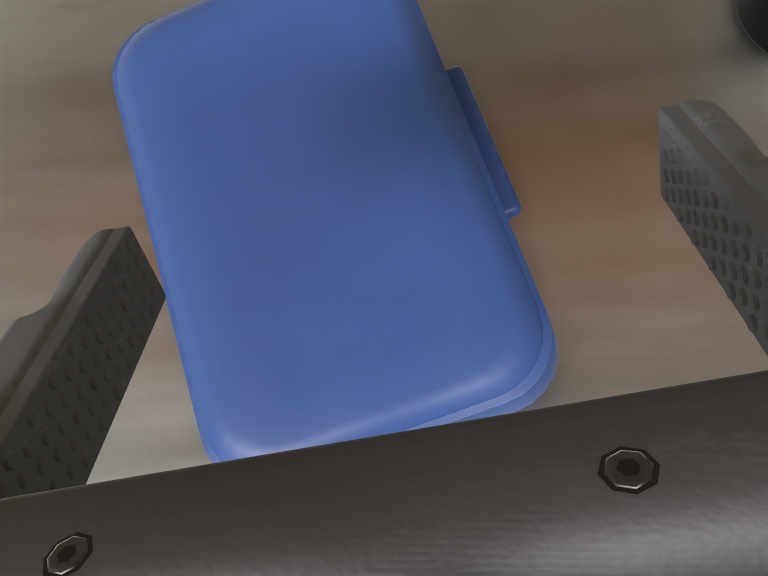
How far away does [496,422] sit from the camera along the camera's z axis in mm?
66

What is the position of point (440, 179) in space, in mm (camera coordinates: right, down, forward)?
(21, -40, 261)

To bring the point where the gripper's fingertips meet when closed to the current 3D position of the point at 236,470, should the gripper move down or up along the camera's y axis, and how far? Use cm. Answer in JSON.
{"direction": "down", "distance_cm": 3.4}

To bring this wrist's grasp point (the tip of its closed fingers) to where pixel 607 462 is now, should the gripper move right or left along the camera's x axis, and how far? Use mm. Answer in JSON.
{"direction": "right", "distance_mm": 17}

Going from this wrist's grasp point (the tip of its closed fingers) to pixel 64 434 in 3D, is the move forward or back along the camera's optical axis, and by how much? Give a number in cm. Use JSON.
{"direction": "back", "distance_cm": 3.4}

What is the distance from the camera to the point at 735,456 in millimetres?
57

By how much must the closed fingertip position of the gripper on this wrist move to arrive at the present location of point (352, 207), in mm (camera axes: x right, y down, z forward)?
(-13, -13, 113)

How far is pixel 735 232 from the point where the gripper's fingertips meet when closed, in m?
0.068

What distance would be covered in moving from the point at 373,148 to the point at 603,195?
0.119 m

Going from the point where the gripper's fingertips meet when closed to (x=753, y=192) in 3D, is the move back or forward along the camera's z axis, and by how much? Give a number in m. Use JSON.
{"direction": "back", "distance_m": 0.044}

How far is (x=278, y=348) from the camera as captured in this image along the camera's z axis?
0.257 m

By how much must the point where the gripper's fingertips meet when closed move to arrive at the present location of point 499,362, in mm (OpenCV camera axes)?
(38, 42, 90)

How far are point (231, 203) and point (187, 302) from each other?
1.63 inches

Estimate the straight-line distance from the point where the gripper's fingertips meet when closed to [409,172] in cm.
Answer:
11.6

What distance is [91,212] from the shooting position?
1.222 ft

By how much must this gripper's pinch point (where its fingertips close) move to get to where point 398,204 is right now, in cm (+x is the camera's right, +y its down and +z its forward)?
(0.4, -1.4, 11.0)

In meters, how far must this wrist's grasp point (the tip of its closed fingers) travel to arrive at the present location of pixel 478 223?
0.108

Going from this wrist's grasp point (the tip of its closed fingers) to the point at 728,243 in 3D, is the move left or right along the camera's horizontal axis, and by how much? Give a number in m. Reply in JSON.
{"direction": "right", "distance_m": 0.053}

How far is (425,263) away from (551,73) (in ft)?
0.481

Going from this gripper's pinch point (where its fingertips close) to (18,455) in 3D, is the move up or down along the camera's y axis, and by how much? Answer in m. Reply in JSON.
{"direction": "down", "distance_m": 0.041}
